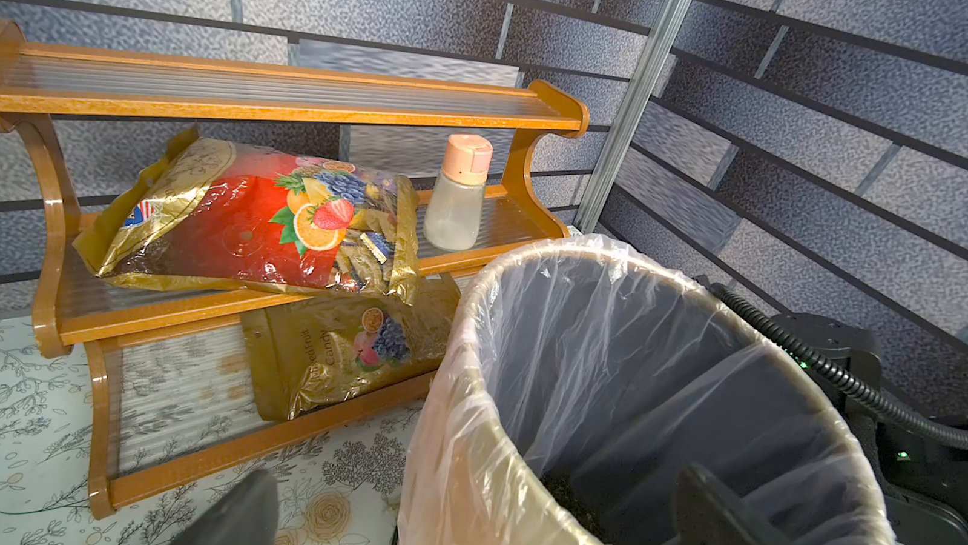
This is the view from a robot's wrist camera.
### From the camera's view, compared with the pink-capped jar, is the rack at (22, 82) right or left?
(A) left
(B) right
A

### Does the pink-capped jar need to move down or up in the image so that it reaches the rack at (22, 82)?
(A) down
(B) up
B

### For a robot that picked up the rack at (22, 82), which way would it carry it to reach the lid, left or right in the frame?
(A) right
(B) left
A

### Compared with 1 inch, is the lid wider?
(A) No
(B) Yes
B

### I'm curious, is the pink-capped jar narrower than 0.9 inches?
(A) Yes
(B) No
B

